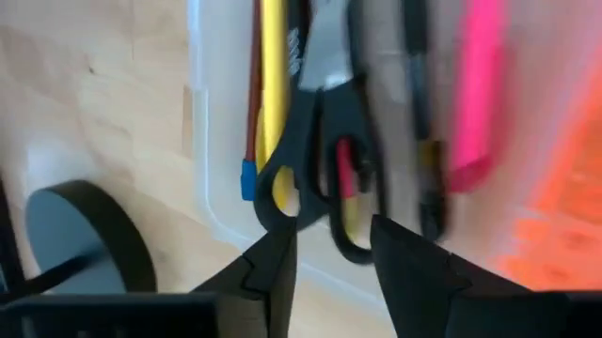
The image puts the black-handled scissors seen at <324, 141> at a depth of 12 cm.
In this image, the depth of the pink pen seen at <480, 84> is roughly 11 cm.
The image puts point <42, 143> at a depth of 30 cm.
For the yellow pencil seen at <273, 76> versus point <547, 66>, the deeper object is the yellow pencil seen at <273, 76>.
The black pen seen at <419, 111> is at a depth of 11 cm.
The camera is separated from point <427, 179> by 12 cm.
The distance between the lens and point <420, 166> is 12 cm.
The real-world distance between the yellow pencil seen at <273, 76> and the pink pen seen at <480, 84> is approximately 8 cm.
